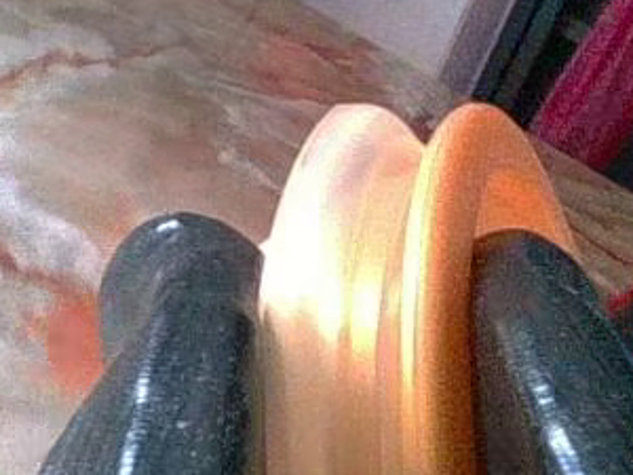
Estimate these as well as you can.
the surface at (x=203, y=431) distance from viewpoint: 6.3 cm
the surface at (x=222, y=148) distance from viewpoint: 47.7 cm
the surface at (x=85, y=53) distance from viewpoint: 52.3 cm
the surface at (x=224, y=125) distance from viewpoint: 50.5 cm
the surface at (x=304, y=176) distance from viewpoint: 10.0 cm
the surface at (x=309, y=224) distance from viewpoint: 9.1 cm
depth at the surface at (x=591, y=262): 53.6 cm
